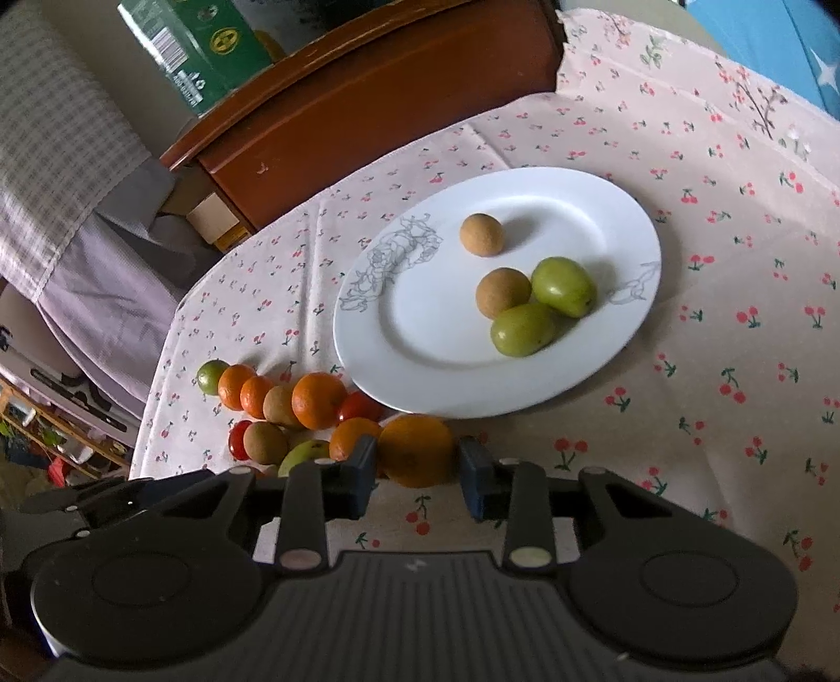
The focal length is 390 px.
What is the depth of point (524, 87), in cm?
34.9
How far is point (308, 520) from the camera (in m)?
0.068
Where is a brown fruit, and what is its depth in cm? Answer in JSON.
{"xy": [278, 398], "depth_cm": 21.9}
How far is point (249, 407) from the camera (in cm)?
23.2
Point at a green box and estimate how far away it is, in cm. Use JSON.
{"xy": [202, 48], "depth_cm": 26.1}
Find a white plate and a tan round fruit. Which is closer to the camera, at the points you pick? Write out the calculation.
White plate: pixel (409, 330), depth ~ 22.8 cm
Tan round fruit: pixel (505, 287), depth ~ 18.3 cm
Comparison: 18.3 < 22.8
Closer: tan round fruit
